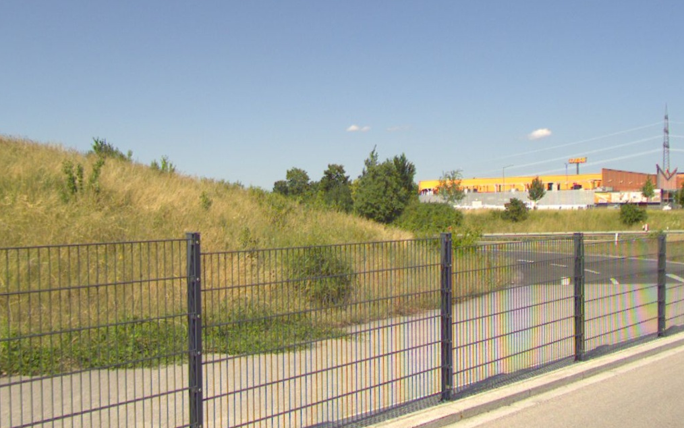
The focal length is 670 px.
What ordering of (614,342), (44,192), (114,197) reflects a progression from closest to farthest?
(614,342) → (44,192) → (114,197)

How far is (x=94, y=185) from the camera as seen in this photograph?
17076mm

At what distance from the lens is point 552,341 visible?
363 inches

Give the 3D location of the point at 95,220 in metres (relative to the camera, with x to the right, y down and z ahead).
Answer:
(-5.60, 0.14, 14.69)

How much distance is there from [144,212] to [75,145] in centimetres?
1216

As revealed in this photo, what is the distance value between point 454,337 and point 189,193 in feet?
42.7

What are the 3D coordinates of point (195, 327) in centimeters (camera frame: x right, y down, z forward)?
(-216, 161, 968)

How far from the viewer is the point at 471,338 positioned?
9.89 meters

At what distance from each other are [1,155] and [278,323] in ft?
46.8

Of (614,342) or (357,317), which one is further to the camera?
(357,317)

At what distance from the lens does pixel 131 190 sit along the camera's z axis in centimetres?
2054

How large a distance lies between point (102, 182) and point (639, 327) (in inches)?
587

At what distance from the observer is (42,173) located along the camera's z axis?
18388 mm

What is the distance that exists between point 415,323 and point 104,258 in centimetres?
589

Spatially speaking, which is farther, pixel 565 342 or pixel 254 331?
pixel 254 331

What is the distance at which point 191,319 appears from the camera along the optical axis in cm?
975

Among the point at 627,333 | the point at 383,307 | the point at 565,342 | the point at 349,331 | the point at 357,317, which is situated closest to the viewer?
the point at 565,342

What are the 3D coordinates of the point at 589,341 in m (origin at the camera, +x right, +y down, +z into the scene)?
(3.13, 1.58, 9.00)

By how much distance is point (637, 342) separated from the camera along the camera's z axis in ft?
28.2

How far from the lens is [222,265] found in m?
15.6

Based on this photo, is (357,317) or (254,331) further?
(357,317)

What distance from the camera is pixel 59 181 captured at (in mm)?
18879

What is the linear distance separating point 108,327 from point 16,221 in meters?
6.66
